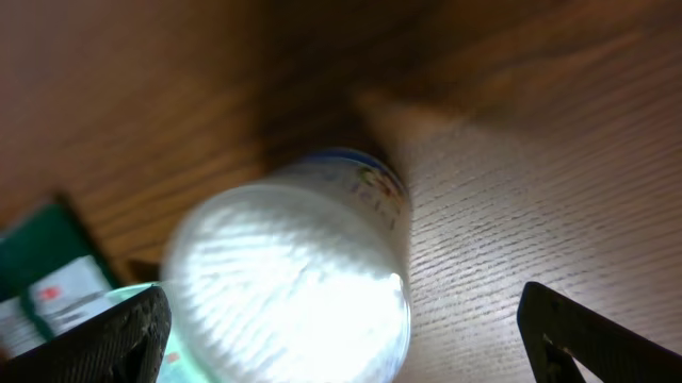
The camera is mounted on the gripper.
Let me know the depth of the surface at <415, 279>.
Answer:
7.2 inches.
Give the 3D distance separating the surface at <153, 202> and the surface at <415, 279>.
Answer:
6.3 inches.
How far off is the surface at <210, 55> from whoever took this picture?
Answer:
6.9 inches.
